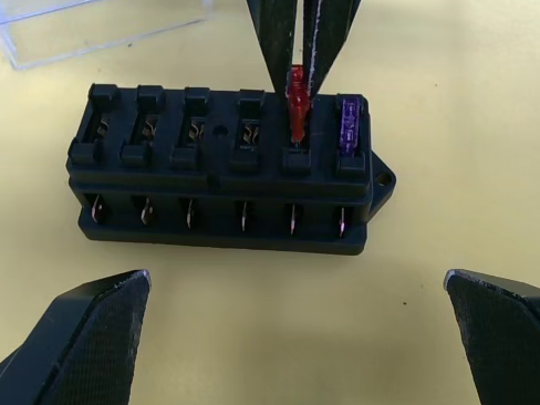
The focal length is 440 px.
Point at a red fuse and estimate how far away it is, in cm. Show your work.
Location: (296, 100)
Edge pixels: (295, 64), (302, 139)
Apparent size = √((302 - 295)² + (139 - 64)²) = 75 px
Real size ≈ 2.0 cm
Depth = focal length × real size / apparent size = 440 × 2.0 / 75 = 11.7 cm
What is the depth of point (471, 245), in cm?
13.3
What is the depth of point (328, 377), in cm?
11.9
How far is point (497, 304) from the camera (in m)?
0.082
